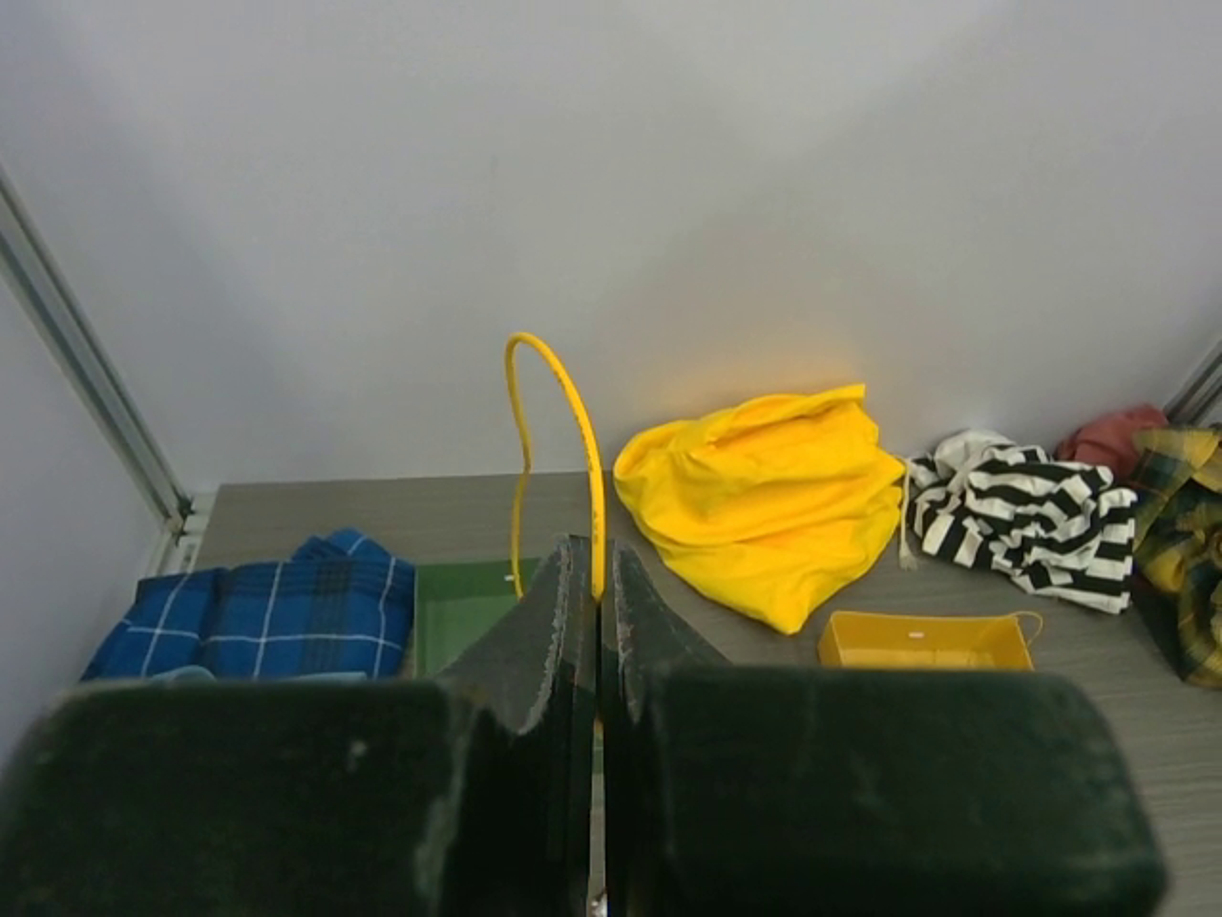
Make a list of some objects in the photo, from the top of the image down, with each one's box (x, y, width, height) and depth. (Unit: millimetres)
- yellow cloth: [615, 386, 288, 248]; 780 mm
- red cloth: [1056, 405, 113, 76]; 864 mm
- plaid shirt: [1128, 428, 94, 260]; 741 mm
- black white striped cloth: [907, 430, 229, 183]; 811 mm
- blue plaid cloth: [82, 529, 332, 151]; 691 mm
- green plastic tray: [412, 558, 126, 118]; 762 mm
- yellow plastic basket: [817, 611, 226, 60]; 739 mm

